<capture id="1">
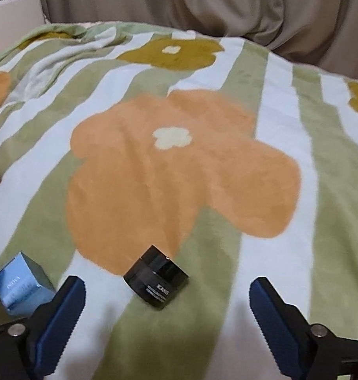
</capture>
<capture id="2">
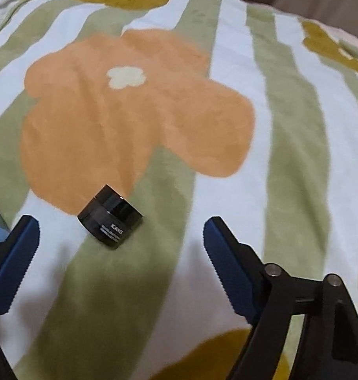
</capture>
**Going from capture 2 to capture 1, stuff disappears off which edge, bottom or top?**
bottom

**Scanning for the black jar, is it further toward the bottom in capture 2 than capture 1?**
no

